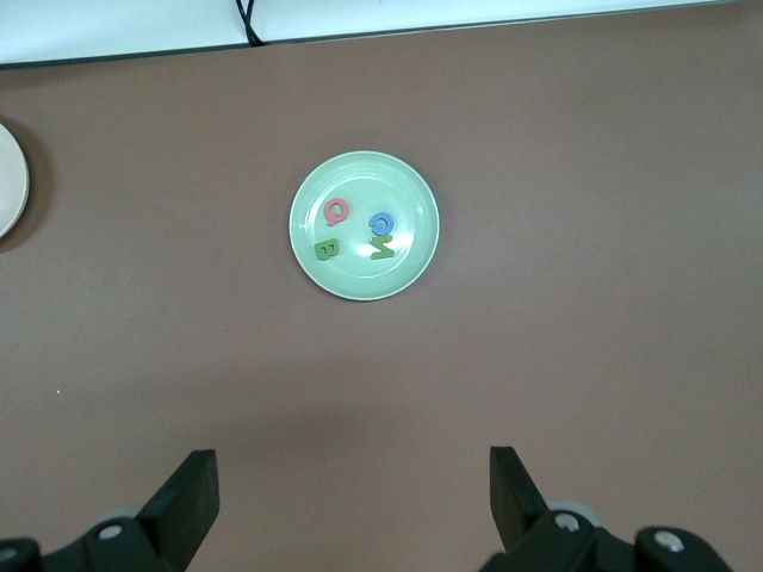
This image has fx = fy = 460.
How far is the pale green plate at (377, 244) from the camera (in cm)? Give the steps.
True span ≈ 19.8 cm
Edges: (290, 225), (439, 225)
Span in the image = 439 - 290 = 149 px
Depth = focal length * true span / span in the image = 460 * 19.8 / 149 = 61.1 cm
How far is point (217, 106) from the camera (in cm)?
63.5
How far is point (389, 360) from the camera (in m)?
0.626
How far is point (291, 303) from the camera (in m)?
0.628
